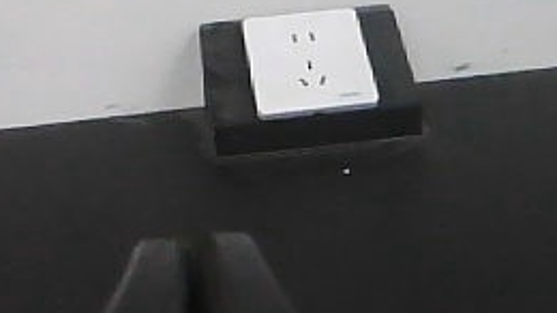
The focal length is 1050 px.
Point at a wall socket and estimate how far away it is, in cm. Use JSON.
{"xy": [309, 56], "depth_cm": 76.6}
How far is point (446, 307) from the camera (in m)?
0.556
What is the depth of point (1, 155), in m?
0.766
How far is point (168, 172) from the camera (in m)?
0.721
